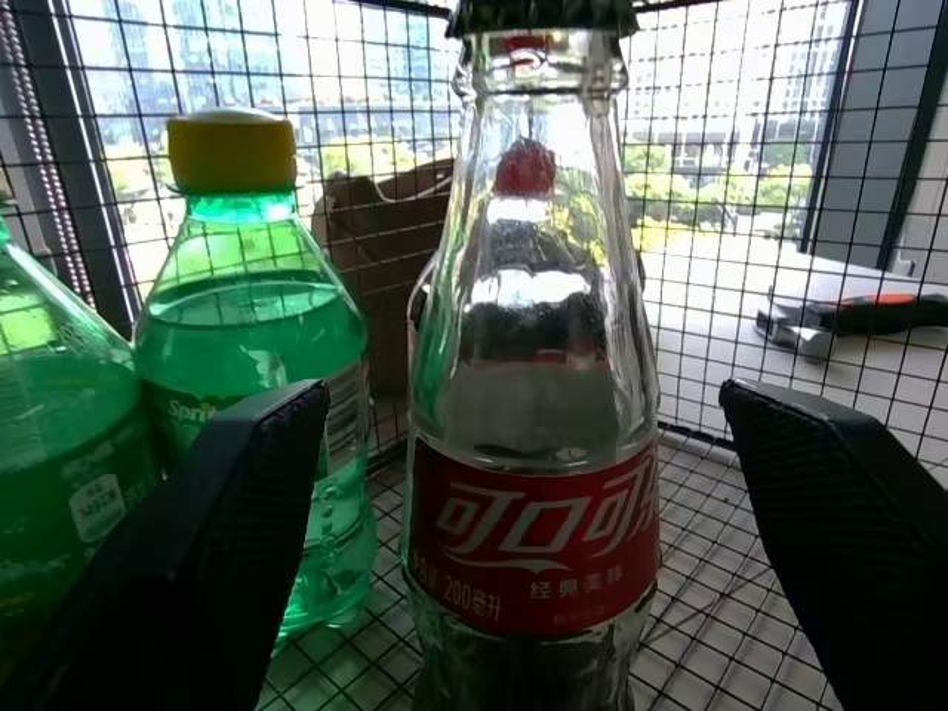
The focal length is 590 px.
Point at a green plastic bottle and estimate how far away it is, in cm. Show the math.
Pixel: (259, 356)
Edges: (156, 408), (366, 330)
Span in pixels = √((366 − 156)² + (408 − 330)²) = 224 px
True span ≈ 6.0 cm
Depth = focal length × true span ÷ span in pixels = 590 × 6.0 ÷ 224 = 15.8 cm
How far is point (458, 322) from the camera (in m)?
0.10
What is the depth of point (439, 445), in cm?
10.2
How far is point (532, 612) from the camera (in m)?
0.10
